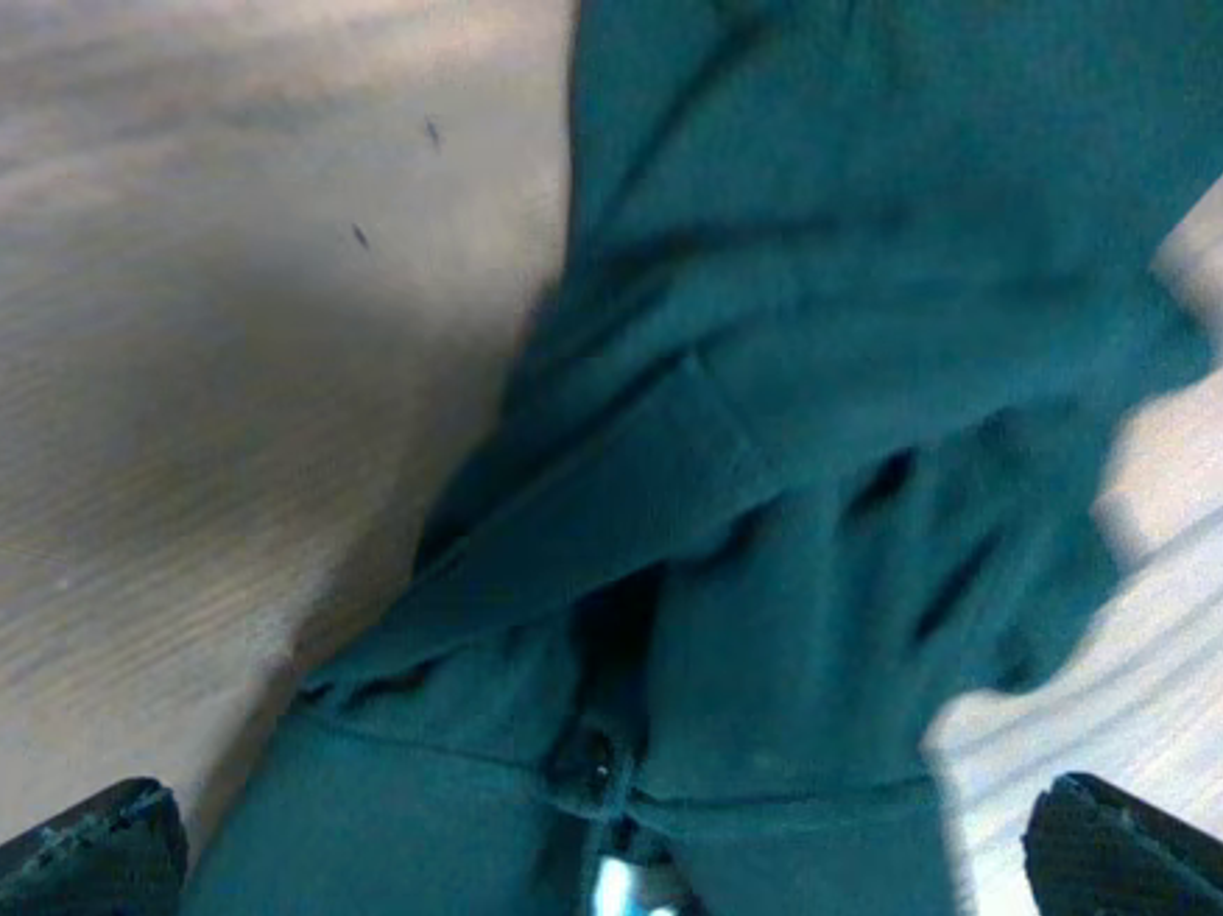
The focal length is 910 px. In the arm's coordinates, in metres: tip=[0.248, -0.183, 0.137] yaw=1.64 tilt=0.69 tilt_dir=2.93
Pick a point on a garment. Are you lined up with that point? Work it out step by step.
Garment: pixel (766, 545)
Where the gripper would land if lowered straight down: (481, 745)
Error right in the image ~ 0.074 m
Error up in the image ~ 0.053 m
Image right, in the arm's axes = (cos(yaw), sin(yaw)) = (cos(1.64), sin(1.64)) = (-0.069, 0.998)
Image up, in the arm's axes = (-sin(yaw), cos(yaw)) = (-0.998, -0.069)
Move = error right * image right + error up * image up = 0.074 * (-0.069, 0.998) + 0.053 * (-0.998, -0.069) = (-0.058, 0.070) m
Goal = tip + move = (0.248, -0.183) + (-0.058, 0.070) = (0.190, -0.113) m
Distance to move = sqrt((-0.058)**2 + 0.070**2) = 0.091 m
Lined up (within 0.02 m)? 0.091 >= 0.02, so no
